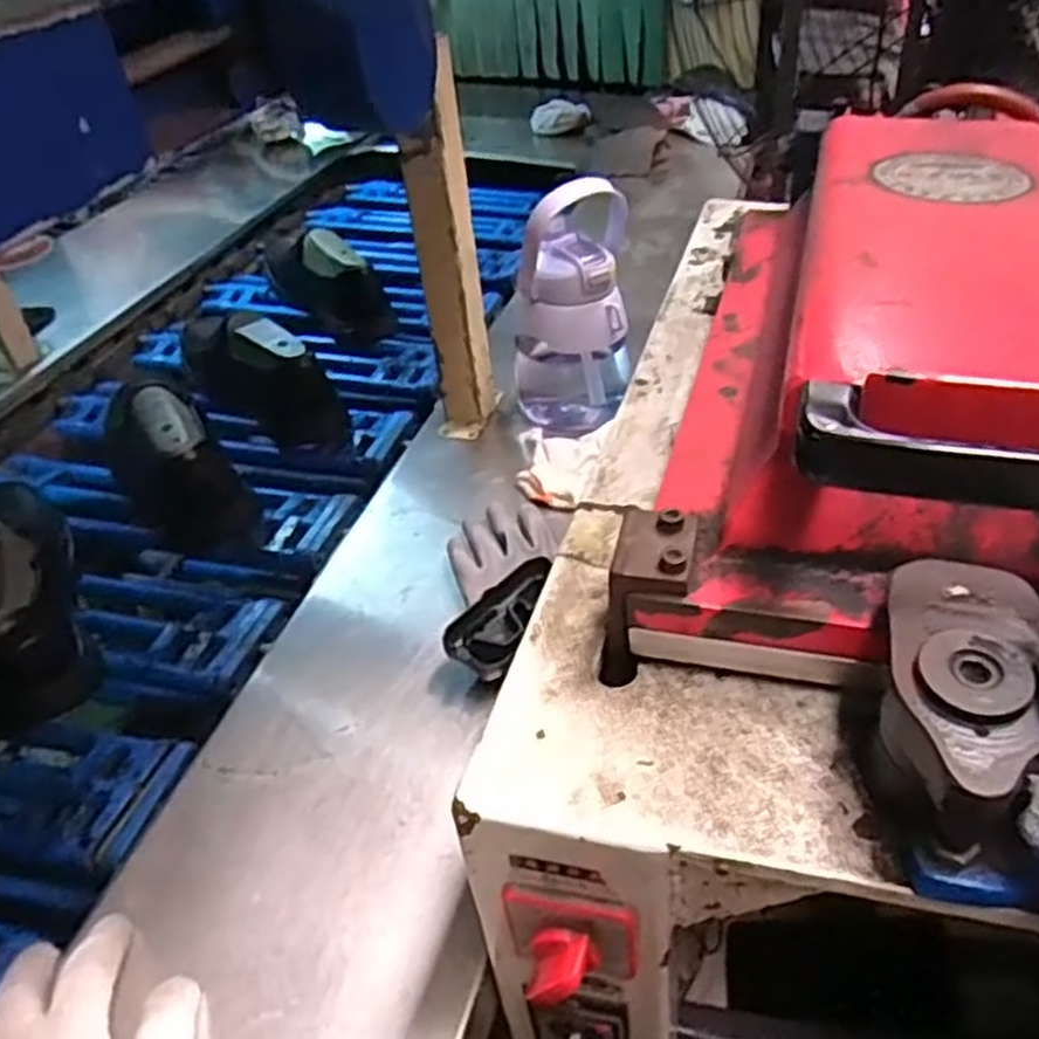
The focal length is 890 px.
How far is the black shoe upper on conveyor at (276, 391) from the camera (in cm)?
92.0
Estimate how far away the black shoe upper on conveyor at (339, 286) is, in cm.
107.7
